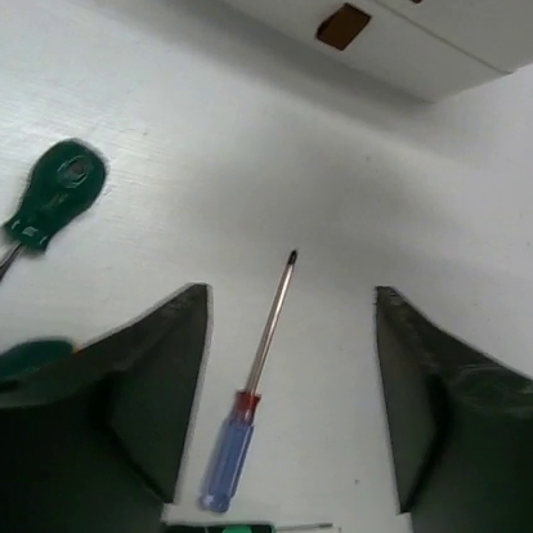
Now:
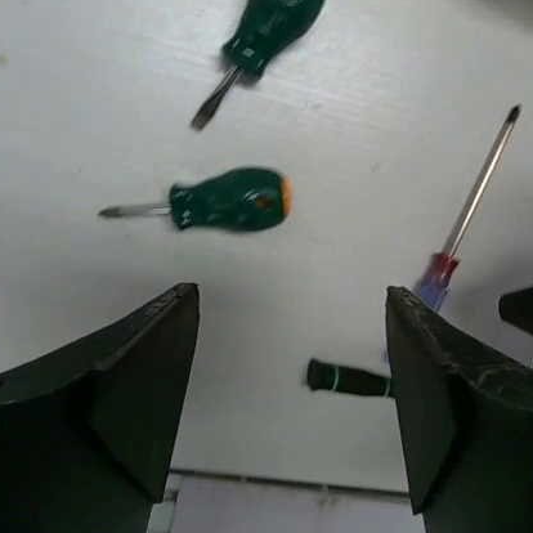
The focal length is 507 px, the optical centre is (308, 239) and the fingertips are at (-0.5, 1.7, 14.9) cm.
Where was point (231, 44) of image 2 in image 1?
[11, 224]
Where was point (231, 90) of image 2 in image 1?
[14, 264]
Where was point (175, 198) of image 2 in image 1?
out of view
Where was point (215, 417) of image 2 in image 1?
out of view
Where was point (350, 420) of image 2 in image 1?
out of view
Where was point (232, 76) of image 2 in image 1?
[14, 252]
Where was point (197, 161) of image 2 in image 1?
out of view
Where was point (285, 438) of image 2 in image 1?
out of view
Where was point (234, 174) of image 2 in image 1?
[21, 348]
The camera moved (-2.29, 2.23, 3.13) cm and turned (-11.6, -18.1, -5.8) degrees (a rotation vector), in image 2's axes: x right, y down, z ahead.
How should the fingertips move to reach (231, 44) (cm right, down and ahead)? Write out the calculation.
In image 1: (11, 224)
Lens distortion: small
Without the rotation = (11, 224) rotated by (11.6, 18.1, 5.8) degrees = (200, 107)
Shift in y = 107 - 44 = 63 px
Pixels from centre = 107 - 239 = -132 px
Depth = (focal length × move down - pixels from centre × move ahead) / shift = (507 × 2.23 - (-132) × 3.13) / 63 = (1130.61 - (-413.16)) / 63 = 1543.77 / 63 = 24.5 cm
Right of the camera = (x - centre x) × depth / focal length = (231 - 308) × 24.5 / 507 = -3.7 cm
Down from the camera = (y - centre y) × depth / focal length = (44 - 239) × 24.5 / 507 = -9.4 cm
From the fingertips = (right, down, depth) - fingertips = (-3.7, -9.4, 24.5) - (-0.5, 1.7, 14.9) = (-3.2, -11.1, 9.6) cm
Would the fingertips close on that exact spot? no
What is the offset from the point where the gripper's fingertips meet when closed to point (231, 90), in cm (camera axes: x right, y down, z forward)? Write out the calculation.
In image 1: (14, 264)
Lens distortion: small
Without the rotation = (14, 264) rotated by (11.6, 18.1, 5.8) degrees = (202, 144)
Shift in y = 144 - 90 = 54 px
Pixels from centre = 144 - 239 = -95 px
Depth = (focal length × move down - pixels from centre × move ahead) / shift = (507 × 2.23 - (-95) × 3.13) / 54 = (1130.61 - (-297.35)) / 54 = 1427.96 / 54 = 26.4 cm
Right of the camera = (x - centre x) × depth / focal length = (231 - 308) × 26.4 / 507 = -4.0 cm
Down from the camera = (y - centre y) × depth / focal length = (90 - 239) × 26.4 / 507 = -7.8 cm
From the fingertips = (right, down, depth) - fingertips = (-4.0, -7.8, 26.4) - (-0.5, 1.7, 14.9) = (-3.5, -9.5, 11.5) cm
Would the fingertips close on that exact spot? no
